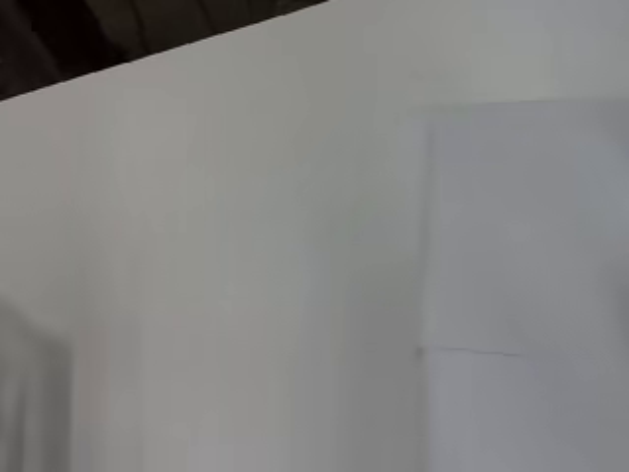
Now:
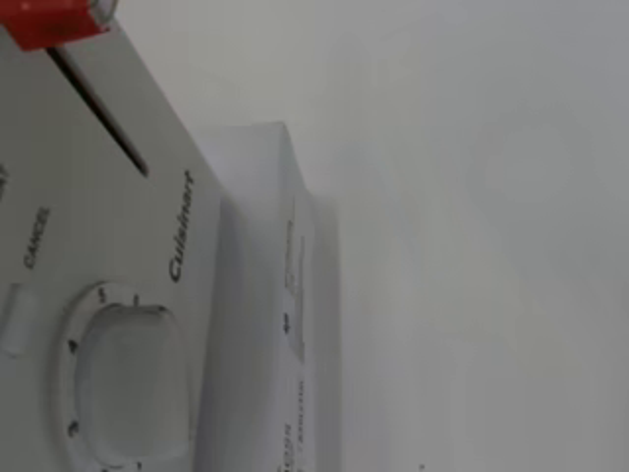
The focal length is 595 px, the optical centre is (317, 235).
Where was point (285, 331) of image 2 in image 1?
out of view
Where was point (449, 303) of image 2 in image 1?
[141, 425]
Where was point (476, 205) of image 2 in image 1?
[170, 331]
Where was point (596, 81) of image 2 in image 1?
[266, 208]
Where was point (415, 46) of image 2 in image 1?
[131, 194]
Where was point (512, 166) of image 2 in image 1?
[199, 292]
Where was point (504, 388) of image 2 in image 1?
out of view
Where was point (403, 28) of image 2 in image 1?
[122, 179]
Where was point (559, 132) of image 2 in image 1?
[236, 257]
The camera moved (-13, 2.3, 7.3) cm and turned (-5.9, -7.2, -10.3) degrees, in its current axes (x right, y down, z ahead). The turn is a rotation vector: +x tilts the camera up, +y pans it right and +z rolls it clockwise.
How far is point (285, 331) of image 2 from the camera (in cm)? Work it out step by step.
In image 1: out of view, so can't triangulate
Estimated depth ≈ 23.0 cm
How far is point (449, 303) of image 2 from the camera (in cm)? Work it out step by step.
In image 1: (141, 425)
Lens distortion: small
With the camera's turn undone = (141, 425) rotated by (5.9, 7.2, 10.3) degrees = (199, 329)
Disparity in x = 199 - 449 = -250 px
Pixels from centre = 199 - 317 = -118 px
Depth = (focal length * move right - pixels from centre * move ahead) / disparity = (595 * (-13) - (-118) * 7.3) / (-250) = (-7735 - (-861.4)) / (-250) = -6873.6 / (-250) = 27.5 cm
